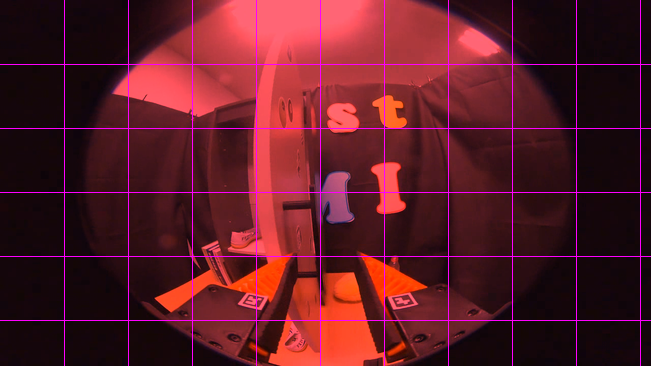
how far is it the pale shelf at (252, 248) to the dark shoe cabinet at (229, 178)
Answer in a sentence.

The distance is about 29.4 centimetres.

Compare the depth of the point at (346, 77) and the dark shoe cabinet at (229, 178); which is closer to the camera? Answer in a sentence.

The dark shoe cabinet at (229, 178) is the nearer one.

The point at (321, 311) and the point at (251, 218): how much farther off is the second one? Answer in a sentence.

It's 19.1 centimetres deeper.

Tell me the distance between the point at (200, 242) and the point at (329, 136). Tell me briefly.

Roughly 116.8 centimetres in a straight line.

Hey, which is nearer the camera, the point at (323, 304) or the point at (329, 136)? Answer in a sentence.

The point at (323, 304) sits closer.

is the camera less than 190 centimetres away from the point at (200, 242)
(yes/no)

yes

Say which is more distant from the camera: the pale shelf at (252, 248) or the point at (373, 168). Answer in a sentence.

I'd go with the point at (373, 168).

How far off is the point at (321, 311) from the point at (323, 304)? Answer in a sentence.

The distance is about 4.0 centimetres.

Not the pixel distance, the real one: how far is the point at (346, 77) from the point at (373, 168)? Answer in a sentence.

They're about 96.5 centimetres apart.

